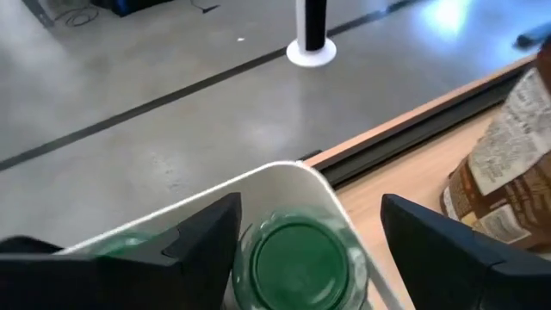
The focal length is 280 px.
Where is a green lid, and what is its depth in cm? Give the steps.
Pixel: (299, 266)
Edge pixels: (251, 265), (348, 265)
Span in pixels = 348 - 251 = 97 px
Real span ≈ 3.1 cm
Distance = focal length * real span / span in pixels = 280 * 3.1 / 97 = 8.9 cm
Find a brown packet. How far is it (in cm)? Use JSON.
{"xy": [496, 195], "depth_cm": 15.7}
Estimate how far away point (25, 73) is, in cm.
182.6
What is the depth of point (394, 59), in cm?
157.3
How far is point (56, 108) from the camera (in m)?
1.606
